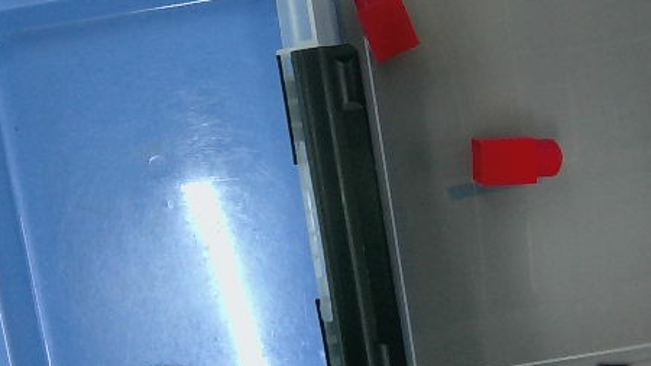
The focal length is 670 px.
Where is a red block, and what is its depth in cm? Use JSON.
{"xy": [502, 161], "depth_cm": 45.8}
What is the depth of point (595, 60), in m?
0.483
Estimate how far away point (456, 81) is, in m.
0.483
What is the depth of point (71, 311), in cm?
49.4
